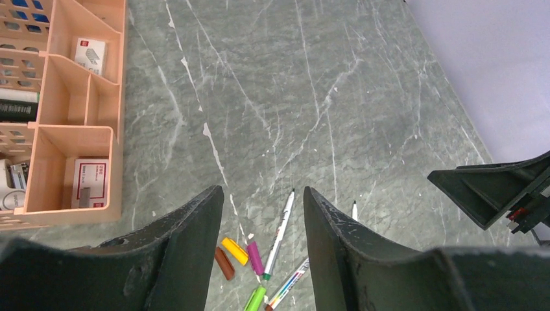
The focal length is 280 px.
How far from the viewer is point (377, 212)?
472 millimetres

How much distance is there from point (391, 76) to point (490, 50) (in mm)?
256

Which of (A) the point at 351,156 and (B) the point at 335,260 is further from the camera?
(A) the point at 351,156

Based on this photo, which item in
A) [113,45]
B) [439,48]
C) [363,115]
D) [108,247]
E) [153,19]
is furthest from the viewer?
[439,48]

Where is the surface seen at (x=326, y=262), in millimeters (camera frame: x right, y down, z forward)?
(15, 31, 81)

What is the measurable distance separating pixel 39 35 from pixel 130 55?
10.4 cm

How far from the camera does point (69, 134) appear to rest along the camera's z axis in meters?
0.281

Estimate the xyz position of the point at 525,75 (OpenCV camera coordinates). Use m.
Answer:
(0.537, -0.175, 0.591)

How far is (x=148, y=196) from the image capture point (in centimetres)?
35.6

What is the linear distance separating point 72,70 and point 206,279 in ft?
1.034

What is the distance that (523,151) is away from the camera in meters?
0.623

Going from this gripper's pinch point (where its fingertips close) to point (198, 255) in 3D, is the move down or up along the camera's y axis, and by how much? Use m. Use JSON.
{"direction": "down", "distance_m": 0.017}

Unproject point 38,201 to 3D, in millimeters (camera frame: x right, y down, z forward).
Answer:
(-220, 42, 259)

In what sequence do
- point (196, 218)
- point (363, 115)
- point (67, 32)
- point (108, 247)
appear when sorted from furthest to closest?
point (363, 115), point (67, 32), point (196, 218), point (108, 247)

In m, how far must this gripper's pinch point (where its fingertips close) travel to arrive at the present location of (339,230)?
0.070

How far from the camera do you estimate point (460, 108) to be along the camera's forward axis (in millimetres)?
657

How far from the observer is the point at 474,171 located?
0.957ft

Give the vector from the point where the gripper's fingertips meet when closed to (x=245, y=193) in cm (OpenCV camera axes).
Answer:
(-3.5, 3.4, 25.3)

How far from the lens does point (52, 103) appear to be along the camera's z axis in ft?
0.961

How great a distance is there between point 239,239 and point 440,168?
43.4cm

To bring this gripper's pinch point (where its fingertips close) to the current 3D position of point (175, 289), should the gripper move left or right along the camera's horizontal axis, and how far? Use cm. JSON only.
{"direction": "left", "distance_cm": 2.1}

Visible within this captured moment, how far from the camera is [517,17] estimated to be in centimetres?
58.3

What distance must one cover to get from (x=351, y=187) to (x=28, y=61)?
1.493 feet

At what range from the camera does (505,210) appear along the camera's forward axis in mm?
271

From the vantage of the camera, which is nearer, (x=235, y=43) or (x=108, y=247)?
(x=108, y=247)

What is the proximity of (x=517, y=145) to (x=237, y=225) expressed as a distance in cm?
66.3

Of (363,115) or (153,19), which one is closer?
(153,19)
